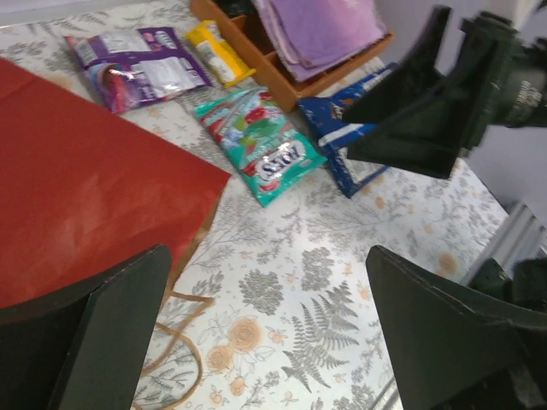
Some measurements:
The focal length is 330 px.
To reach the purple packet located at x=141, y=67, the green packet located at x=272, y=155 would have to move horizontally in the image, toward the left.
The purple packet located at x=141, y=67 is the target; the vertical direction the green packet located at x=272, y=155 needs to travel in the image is up.
